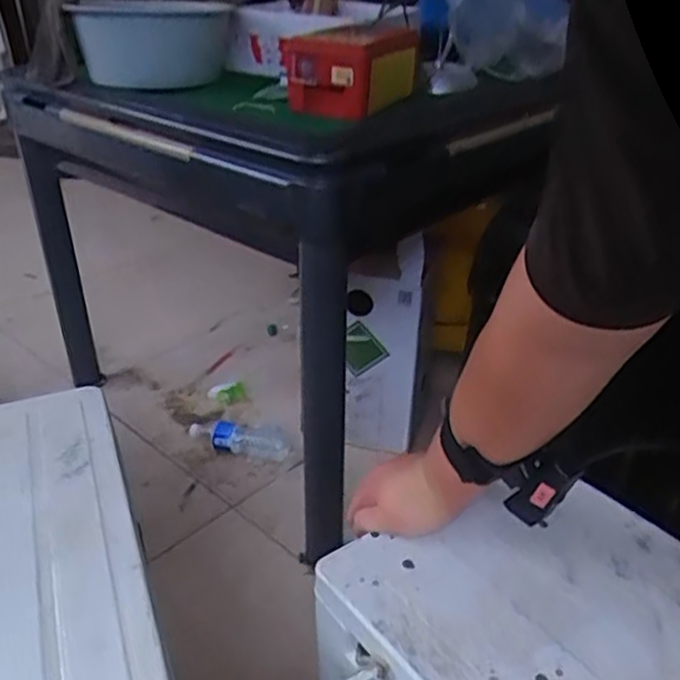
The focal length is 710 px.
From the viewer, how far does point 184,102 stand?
114.3cm

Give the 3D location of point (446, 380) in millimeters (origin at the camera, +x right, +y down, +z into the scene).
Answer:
(243, 93, 1624)

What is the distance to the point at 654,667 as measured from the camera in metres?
0.520

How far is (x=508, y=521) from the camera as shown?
2.034ft

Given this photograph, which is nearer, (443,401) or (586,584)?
(586,584)

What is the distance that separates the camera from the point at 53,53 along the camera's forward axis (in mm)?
1158

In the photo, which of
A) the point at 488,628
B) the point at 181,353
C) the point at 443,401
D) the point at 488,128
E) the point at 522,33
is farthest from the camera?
the point at 181,353

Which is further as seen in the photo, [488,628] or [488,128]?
[488,128]

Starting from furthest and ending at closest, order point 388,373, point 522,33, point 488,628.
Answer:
point 388,373 > point 522,33 > point 488,628

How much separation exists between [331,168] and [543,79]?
1.638 ft

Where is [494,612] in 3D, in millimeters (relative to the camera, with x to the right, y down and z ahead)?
(121, 214, 563)

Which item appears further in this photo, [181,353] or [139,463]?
[181,353]

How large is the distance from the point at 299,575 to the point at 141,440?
51.3 centimetres

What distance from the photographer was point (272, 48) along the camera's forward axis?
1.303m

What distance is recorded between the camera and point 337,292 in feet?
3.387

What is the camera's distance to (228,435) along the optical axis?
1.482 metres

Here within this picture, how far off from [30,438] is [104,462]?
111 mm

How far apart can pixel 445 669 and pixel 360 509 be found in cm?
16.7

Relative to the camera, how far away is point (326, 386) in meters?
1.131

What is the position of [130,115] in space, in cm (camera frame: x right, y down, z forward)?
(-32.3, -34.7, 110.2)

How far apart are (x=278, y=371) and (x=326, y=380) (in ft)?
1.995

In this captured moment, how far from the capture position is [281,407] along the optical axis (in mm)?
1647

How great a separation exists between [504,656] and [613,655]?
0.264 ft
